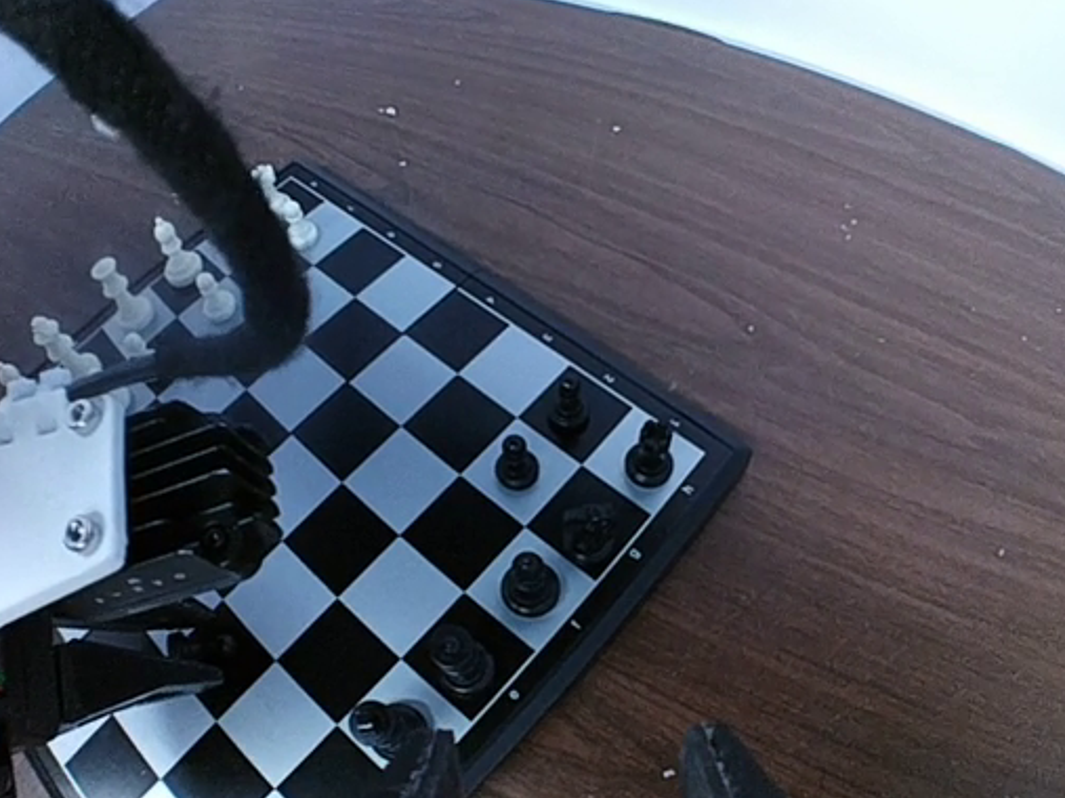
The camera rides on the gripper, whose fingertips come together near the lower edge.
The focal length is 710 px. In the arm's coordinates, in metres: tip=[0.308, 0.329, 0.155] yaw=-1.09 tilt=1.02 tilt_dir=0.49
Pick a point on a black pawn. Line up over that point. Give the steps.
Black pawn: pixel (532, 586)
Spot straight below the gripper: (582, 794)
Offset right in the image ≈ -0.014 m
Offset up in the image ≈ 0.064 m
Image right, in the arm's axes = (cos(yaw), sin(yaw)) = (cos(-1.09), sin(-1.09)) = (0.462, -0.887)
Image up, in the arm's axes = (-sin(yaw), cos(yaw)) = (0.887, 0.462)
Move = offset right × image right + offset up × image up = -0.014 × (0.462, -0.887) + 0.064 × (0.887, 0.462) = (0.050, 0.042) m
Goal = tip + move = (0.308, 0.329) + (0.050, 0.042) = (0.358, 0.371) m
Length of the move = √(0.050² + 0.042²) = 0.065 m
Lined up already (within 0.02 m)? 0.065 ≥ 0.02, so no
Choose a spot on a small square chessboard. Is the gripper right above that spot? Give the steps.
Small square chessboard: pixel (429, 364)
Spot straight below the gripper: (582, 794)
Offset right in the image ≈ -0.058 m
Offset up in the image ≈ 0.162 m
Image right, in the arm's axes = (cos(yaw), sin(yaw)) = (cos(-1.09), sin(-1.09)) = (0.462, -0.887)
Image up, in the arm's axes = (-sin(yaw), cos(yaw)) = (0.887, 0.462)
Move = offset right × image right + offset up × image up = -0.058 × (0.462, -0.887) + 0.162 × (0.887, 0.462) = (0.117, 0.126) m
Goal = tip + move = (0.308, 0.329) + (0.117, 0.126) = (0.425, 0.455) m
Length of the move = √(0.117² + 0.126²) = 0.172 m
Lined up (within 0.02 m)? 0.172 ≥ 0.02, so no
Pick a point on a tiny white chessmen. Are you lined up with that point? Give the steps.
Tiny white chessmen: pixel (135, 307)
Spot straight below the gripper: (582, 794)
Offset right in the image ≈ -0.202 m
Offset up in the image ≈ 0.191 m
Image right, in the arm's axes = (cos(yaw), sin(yaw)) = (cos(-1.09), sin(-1.09)) = (0.462, -0.887)
Image up, in the arm's axes = (-sin(yaw), cos(yaw)) = (0.887, 0.462)
Move = offset right × image right + offset up × image up = -0.202 × (0.462, -0.887) + 0.191 × (0.887, 0.462) = (0.076, 0.267) m
Goal = tip + move = (0.308, 0.329) + (0.076, 0.267) = (0.384, 0.596) m
Length of the move = √(0.076² + 0.267²) = 0.278 m
Lined up (within 0.02 m)? 0.278 ≥ 0.02, so no
